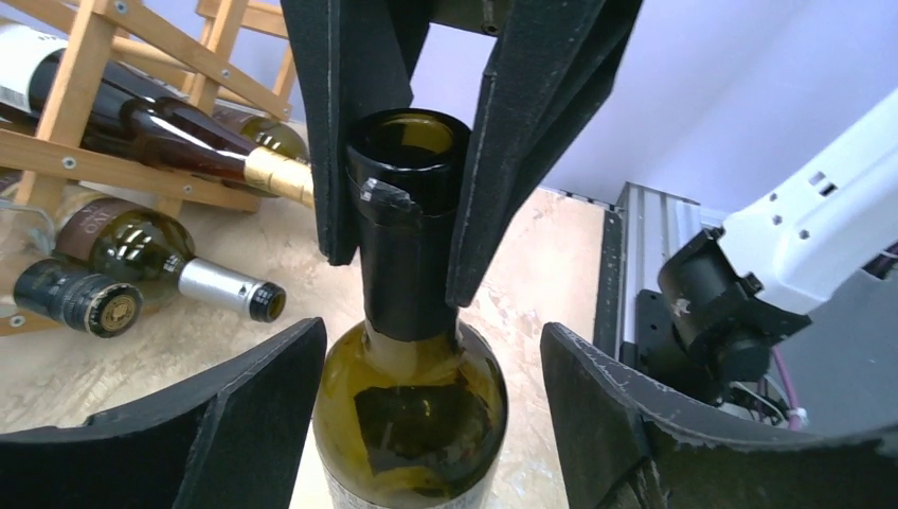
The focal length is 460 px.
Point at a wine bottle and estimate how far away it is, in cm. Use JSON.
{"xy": [120, 238], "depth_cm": 31.5}
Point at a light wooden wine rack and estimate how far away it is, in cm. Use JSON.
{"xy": [182, 60], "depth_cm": 34.6}
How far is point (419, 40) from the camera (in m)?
0.125
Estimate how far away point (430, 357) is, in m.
0.133
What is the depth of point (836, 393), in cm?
41.8
